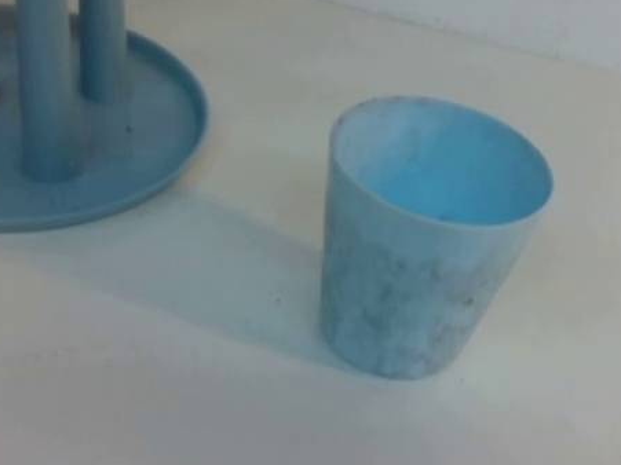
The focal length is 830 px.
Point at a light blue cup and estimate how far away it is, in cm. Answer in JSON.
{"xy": [427, 244], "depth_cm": 26.6}
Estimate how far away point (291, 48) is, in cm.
51.6
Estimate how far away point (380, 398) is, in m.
0.322
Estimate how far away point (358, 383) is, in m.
0.325
